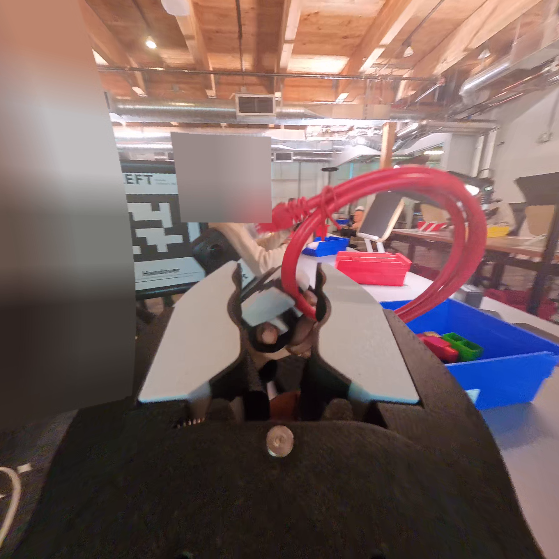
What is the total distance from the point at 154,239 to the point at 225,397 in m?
0.570

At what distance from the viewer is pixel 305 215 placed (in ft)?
0.418

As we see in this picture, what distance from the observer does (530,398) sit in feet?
1.204

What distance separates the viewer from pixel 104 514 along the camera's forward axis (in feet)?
0.132

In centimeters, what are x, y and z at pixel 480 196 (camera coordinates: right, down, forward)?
(66.5, -27.6, 77.7)

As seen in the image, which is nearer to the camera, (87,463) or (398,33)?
(87,463)

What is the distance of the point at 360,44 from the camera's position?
11.641 ft

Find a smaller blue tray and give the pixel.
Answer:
[326, 245]

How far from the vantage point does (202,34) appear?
335.8 cm

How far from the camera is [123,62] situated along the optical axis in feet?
11.602

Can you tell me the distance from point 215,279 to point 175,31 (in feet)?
15.715

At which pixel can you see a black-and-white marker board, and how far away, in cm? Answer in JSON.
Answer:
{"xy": [157, 226], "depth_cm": 54.8}

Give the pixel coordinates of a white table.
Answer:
[423,287]

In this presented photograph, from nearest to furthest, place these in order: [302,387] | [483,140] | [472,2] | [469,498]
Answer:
[469,498], [302,387], [472,2], [483,140]

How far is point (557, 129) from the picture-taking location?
3756 millimetres

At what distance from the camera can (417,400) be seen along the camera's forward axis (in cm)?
6.2

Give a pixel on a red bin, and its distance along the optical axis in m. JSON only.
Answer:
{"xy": [372, 269], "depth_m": 0.964}

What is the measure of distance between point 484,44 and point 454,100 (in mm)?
850

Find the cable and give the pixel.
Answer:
(472, 217)

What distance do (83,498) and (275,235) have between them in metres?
0.276

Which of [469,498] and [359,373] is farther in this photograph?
[359,373]

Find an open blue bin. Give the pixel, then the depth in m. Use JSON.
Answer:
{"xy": [499, 381], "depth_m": 0.336}

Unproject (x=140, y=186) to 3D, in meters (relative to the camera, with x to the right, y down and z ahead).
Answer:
(-0.308, -0.206, 0.521)
